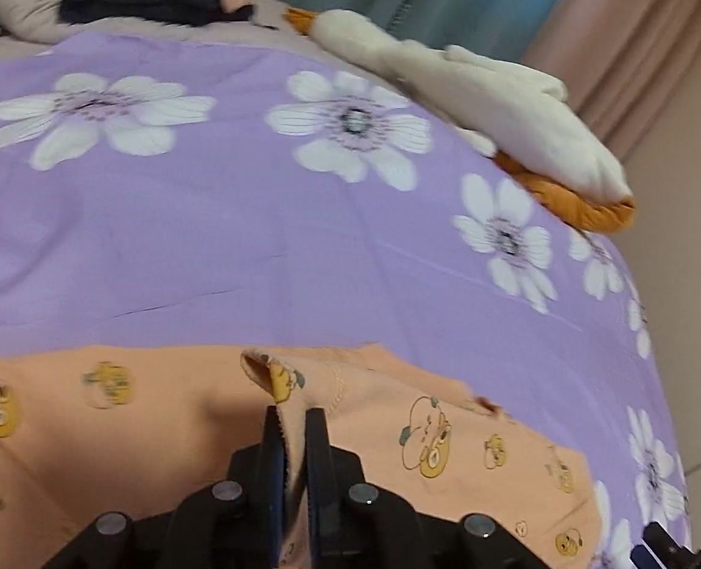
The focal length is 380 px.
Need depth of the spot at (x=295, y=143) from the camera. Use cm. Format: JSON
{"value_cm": 41.9}
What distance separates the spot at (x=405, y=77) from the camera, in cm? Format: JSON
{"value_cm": 68.3}
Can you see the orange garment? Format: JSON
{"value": true}
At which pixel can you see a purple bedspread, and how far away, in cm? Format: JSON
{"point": [201, 220], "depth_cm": 26.3}
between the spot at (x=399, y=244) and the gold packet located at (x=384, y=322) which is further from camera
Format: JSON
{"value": null}
